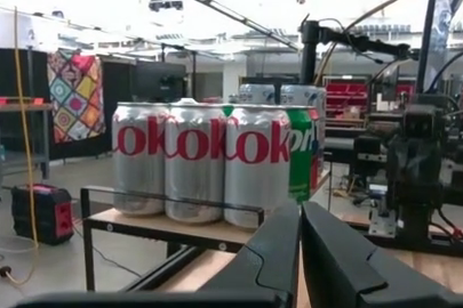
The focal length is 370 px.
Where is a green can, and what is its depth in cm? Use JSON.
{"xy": [302, 126], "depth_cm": 42.6}
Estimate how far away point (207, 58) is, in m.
5.05
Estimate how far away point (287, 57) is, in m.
5.04
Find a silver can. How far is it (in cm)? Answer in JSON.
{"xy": [196, 120], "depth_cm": 36.1}
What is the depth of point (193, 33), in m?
4.98
